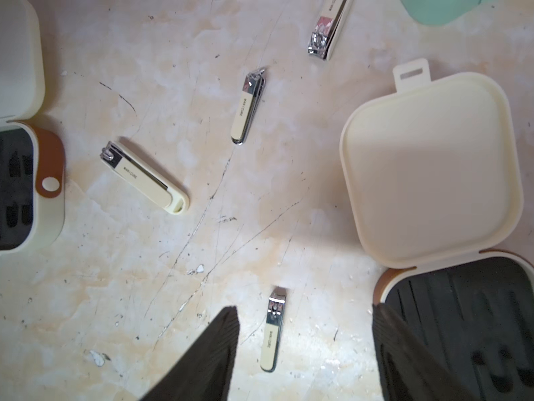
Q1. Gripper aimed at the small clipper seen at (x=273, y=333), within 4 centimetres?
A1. nope

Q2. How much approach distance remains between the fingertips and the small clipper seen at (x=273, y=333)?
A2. 5.0 centimetres or so.

